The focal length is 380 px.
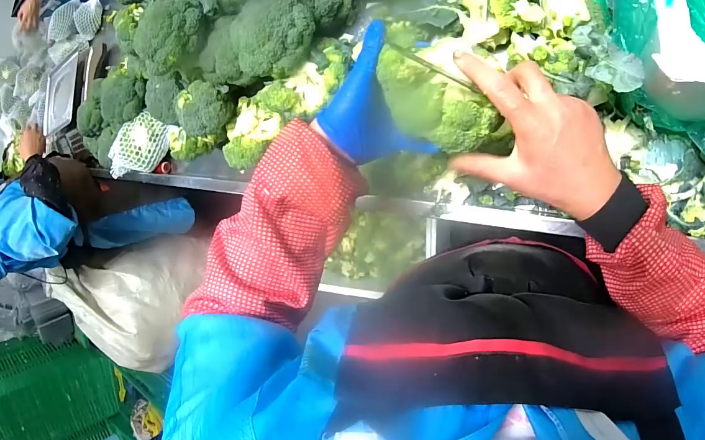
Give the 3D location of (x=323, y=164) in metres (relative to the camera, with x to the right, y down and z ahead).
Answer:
(-0.025, -0.047, 0.321)

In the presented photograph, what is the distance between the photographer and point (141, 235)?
1074mm

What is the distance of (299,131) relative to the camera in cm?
32.9

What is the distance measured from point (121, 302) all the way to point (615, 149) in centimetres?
128.0

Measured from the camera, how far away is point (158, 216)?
1076mm

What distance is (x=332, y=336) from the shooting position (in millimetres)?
270

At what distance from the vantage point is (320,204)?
0.328 metres

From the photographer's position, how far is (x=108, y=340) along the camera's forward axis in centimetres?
100.1

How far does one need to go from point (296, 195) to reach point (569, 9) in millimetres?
355

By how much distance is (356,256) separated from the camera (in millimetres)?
1323

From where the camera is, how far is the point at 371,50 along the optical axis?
0.301 meters

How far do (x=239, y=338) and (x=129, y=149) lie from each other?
2.122 feet

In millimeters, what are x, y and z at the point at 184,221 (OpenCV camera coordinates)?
(-550, 2, 1156)

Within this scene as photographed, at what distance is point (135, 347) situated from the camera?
99.9cm

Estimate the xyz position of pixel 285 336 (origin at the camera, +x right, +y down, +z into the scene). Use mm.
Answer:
(-58, 97, 309)
